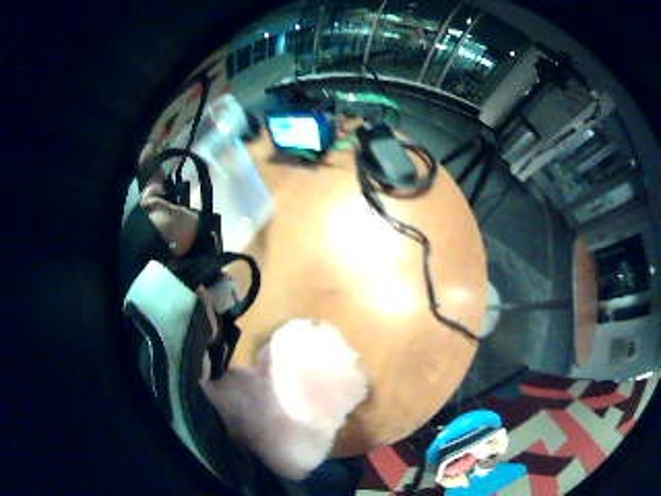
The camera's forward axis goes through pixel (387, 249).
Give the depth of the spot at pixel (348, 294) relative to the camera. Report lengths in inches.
8.9 inches, roughly.

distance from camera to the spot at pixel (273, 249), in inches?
Its depth is about 8.7 inches.

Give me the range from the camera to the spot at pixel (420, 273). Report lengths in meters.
0.259 meters from the camera.

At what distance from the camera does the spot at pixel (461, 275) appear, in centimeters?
Depth: 26.8 centimeters.

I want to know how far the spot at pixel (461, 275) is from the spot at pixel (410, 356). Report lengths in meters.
About 0.155 meters, straight-line.

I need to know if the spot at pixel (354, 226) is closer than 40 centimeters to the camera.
yes

